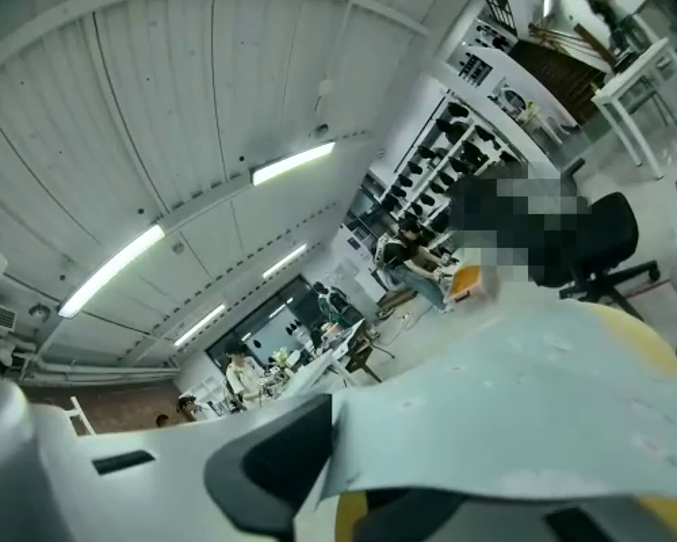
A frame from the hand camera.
1. Which one is more distant from the lens: the spot at (203, 126) or the spot at (410, 342)?
the spot at (410, 342)
2. Depth reading at the spot at (436, 249)?
3.28 meters
3. In this picture, how far from the camera is the spot at (363, 175)?
4.75 meters
4. How far is the spot at (175, 168) from me, looking through this camera?
1.51 meters
5. What's the camera's distance to the spot at (205, 289)?
3.40 meters
